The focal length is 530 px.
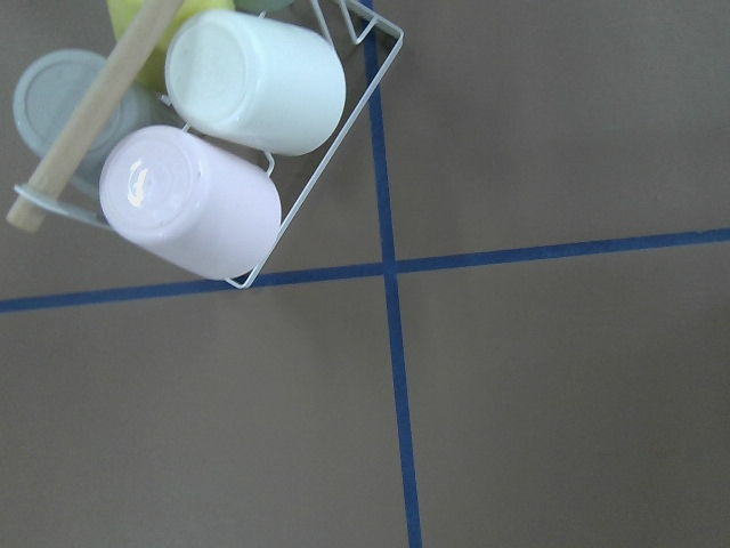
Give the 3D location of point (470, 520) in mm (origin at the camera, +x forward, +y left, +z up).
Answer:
(395, -78, -181)

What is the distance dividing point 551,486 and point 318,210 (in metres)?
0.27

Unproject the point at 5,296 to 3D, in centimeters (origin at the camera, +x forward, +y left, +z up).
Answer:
(41.8, 28.5, -1.5)

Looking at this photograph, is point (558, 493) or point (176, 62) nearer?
point (176, 62)

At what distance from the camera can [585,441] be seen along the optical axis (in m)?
0.40

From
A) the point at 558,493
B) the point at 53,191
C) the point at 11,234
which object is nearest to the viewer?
the point at 53,191

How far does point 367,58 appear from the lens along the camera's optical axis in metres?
0.41

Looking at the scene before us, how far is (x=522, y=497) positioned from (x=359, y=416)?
0.443 feet

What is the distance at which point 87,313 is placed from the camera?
1.362ft

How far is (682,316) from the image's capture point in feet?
1.30

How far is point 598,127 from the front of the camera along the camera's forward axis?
1.332ft

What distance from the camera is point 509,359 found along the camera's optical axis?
1.313 ft

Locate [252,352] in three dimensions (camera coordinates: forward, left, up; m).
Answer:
(0.408, 0.087, -0.058)

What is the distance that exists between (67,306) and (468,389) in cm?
31.8

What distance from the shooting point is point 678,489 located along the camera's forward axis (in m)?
0.39

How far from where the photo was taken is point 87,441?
1.345 feet

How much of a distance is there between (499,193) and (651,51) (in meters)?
0.16

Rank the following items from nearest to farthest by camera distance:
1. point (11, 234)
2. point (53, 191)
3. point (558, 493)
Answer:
point (53, 191), point (558, 493), point (11, 234)

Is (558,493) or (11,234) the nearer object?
(558,493)

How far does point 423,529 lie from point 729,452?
0.23 meters

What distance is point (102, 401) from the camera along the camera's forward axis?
411mm

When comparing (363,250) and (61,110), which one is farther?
(363,250)

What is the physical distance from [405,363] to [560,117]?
223 millimetres
